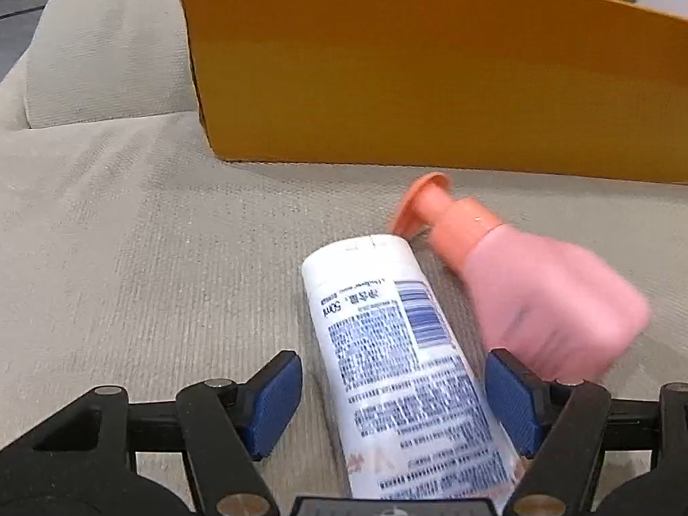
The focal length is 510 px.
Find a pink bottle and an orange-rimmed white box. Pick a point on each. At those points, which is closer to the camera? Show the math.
Pink bottle: at (546, 300), depth ≈ 14.5 cm
Orange-rimmed white box: at (430, 55), depth ≈ 19.6 cm
Compare the depths: 14.5 < 19.6
Closer: pink bottle
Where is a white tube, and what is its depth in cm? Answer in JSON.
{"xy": [418, 431], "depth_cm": 12.5}
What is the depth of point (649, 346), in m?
0.192
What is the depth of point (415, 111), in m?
0.224
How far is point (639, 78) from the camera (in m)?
0.206
